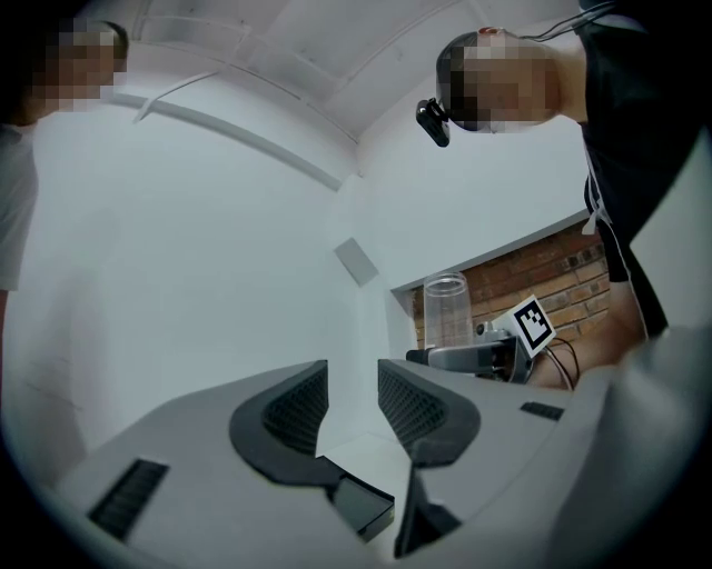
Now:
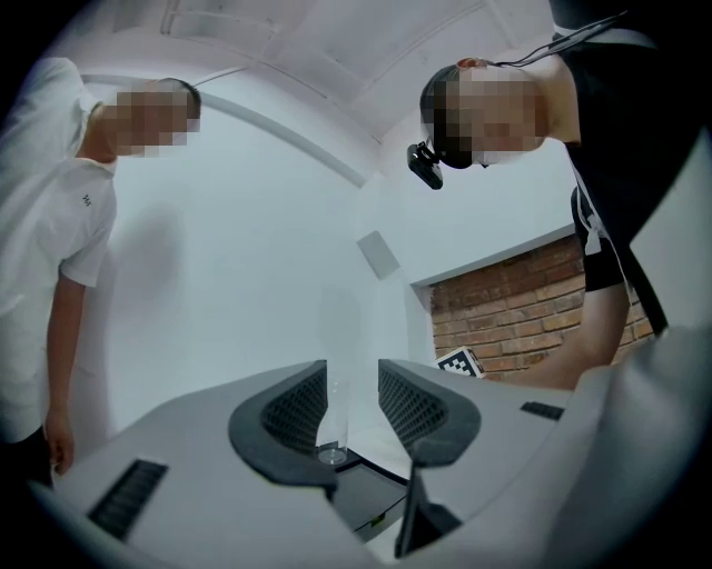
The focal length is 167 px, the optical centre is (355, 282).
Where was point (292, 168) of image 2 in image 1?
[262, 176]
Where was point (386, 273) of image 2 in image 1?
[365, 280]
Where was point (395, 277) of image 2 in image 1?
[375, 283]
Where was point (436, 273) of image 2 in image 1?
[418, 278]
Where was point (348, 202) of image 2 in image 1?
[324, 208]
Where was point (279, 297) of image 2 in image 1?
[253, 316]
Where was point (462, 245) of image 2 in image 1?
[440, 248]
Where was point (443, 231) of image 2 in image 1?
[421, 234]
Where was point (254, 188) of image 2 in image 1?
[222, 202]
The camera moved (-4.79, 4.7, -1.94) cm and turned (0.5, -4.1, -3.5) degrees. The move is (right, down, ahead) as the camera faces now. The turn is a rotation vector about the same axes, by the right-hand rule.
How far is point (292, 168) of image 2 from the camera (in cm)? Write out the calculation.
Same point in image 1: (262, 176)
Lens distortion: too large to triangulate
Depth ≈ 72.8 cm
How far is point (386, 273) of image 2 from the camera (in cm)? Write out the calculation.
Same point in image 1: (365, 280)
Lens distortion: small
With the camera's turn undone = (365, 280) rotated by (-0.5, 4.1, 3.5) degrees = (377, 282)
Parallax in x = 377 - 386 = -9 px, too small to triangulate
Depth ≈ 85.9 cm
